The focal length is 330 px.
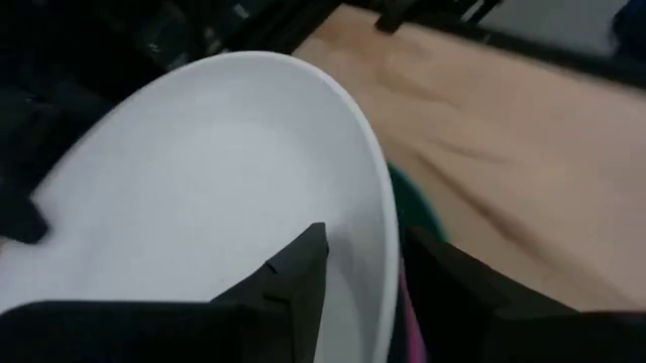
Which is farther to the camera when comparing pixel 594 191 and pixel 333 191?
pixel 594 191

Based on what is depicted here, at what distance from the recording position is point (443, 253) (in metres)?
0.081

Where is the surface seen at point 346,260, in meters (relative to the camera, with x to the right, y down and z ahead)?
(0.008, 0.027, 0.119)

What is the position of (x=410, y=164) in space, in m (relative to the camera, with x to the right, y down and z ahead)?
(0.062, -0.015, 0.240)

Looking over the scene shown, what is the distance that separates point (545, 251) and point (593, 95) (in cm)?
10.4

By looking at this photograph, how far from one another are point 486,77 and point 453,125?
0.046m

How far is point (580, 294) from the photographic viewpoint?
0.155 meters

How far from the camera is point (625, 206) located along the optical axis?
16.2 centimetres

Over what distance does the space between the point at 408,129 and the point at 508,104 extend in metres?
0.070

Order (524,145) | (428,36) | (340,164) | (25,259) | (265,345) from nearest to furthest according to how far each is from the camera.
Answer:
(265,345), (340,164), (25,259), (524,145), (428,36)

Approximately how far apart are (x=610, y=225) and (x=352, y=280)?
142 millimetres

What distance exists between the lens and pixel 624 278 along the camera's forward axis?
0.150 metres

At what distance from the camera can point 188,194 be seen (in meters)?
0.173

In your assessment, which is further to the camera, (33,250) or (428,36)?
(428,36)

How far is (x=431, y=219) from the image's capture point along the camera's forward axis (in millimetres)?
171

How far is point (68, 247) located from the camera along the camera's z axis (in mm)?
171

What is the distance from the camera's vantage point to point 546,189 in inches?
7.27

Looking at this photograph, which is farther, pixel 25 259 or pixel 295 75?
pixel 25 259

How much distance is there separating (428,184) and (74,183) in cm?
21.2

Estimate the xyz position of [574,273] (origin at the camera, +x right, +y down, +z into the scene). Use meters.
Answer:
(0.123, 0.044, 0.160)

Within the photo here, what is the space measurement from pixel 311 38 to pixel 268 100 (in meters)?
0.286

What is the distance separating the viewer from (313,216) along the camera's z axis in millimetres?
138

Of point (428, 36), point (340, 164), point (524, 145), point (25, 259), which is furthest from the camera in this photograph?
point (428, 36)
